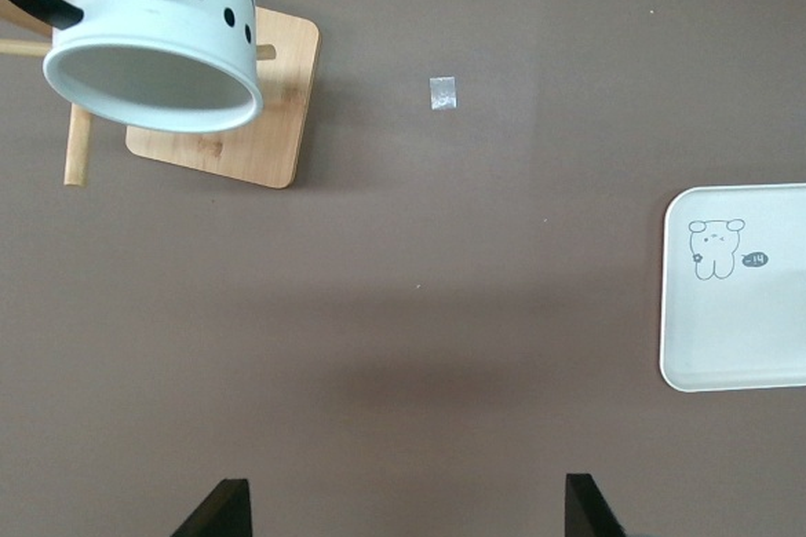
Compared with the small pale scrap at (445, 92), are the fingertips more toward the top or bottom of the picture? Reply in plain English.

The fingertips are closer to the bottom edge than the small pale scrap at (445, 92).

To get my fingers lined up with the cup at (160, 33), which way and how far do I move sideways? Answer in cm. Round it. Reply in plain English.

Something like 11 cm to the left.

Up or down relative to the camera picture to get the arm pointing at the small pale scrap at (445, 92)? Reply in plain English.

In the picture, up.

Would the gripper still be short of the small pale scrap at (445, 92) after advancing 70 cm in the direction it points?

no

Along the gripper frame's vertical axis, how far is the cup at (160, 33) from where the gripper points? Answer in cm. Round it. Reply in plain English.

16 cm up in the tool frame.

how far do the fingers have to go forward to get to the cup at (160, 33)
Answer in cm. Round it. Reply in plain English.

8 cm ahead.

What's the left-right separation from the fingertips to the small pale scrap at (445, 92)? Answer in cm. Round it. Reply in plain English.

About 1 cm to the right.

